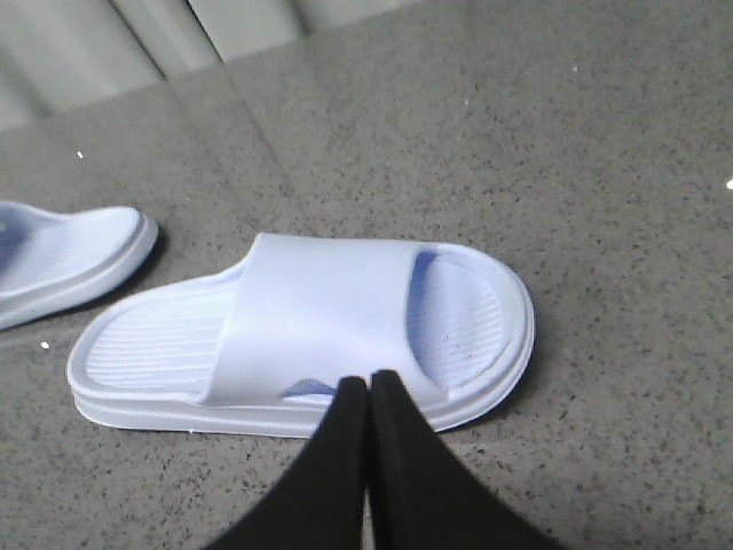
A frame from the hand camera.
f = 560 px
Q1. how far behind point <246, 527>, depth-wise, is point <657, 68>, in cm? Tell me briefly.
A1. Close to 28.0 cm.

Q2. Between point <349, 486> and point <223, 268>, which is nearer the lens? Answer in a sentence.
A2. Pretty sure it's point <349, 486>.

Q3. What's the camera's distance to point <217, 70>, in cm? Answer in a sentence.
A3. I'd estimate 59.2 cm.

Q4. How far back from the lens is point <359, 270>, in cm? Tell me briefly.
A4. 24.6 cm.

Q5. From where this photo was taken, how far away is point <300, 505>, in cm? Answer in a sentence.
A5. The depth is 7.0 cm.

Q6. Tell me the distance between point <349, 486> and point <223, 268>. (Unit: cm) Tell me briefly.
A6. About 29.8 cm, straight-line.

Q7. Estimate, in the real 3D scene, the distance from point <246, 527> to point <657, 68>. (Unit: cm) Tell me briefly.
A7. Somewhere around 36.9 cm.

